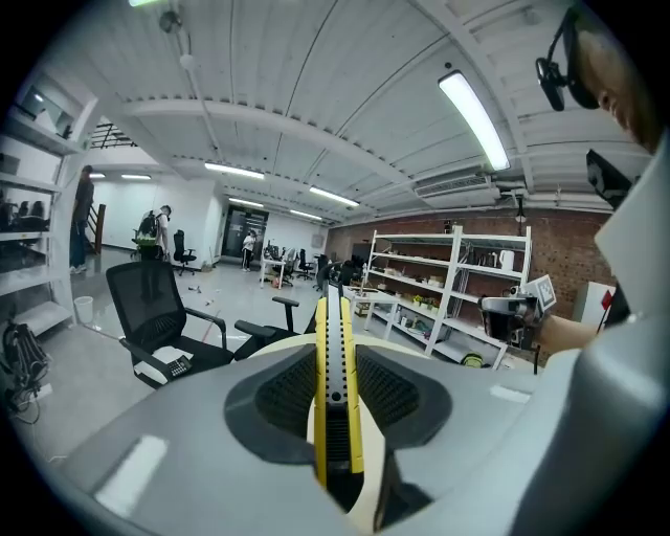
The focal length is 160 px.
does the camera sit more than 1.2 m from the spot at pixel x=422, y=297 Yes
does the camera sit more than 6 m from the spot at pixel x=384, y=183 No
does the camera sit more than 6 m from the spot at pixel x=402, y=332 No
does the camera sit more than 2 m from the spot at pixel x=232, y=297 Yes
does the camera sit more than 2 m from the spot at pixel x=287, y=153 Yes
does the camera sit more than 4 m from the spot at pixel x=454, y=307 No
